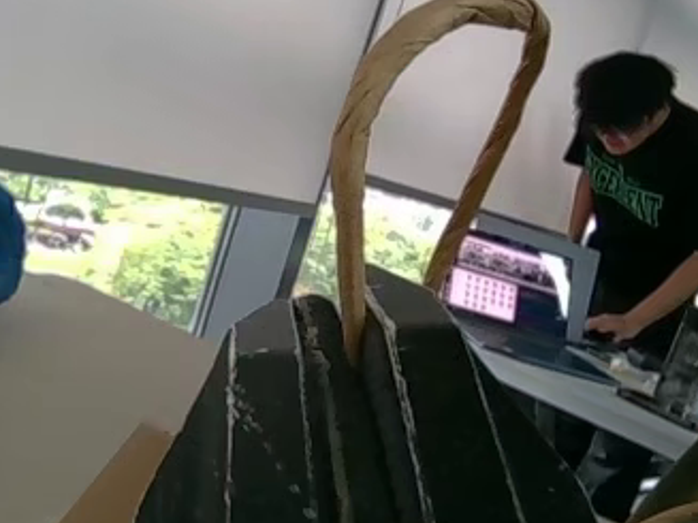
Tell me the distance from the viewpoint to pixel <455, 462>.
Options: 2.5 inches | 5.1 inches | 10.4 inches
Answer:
2.5 inches
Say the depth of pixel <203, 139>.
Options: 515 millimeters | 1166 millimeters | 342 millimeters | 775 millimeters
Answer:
1166 millimeters
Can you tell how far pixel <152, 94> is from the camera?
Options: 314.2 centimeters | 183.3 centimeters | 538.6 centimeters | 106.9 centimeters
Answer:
106.9 centimeters
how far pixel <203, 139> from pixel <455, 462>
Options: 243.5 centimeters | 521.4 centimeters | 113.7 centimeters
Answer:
113.7 centimeters
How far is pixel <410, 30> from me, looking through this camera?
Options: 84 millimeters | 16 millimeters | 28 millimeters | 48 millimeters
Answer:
84 millimeters
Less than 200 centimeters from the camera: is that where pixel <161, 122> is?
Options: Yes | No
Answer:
Yes
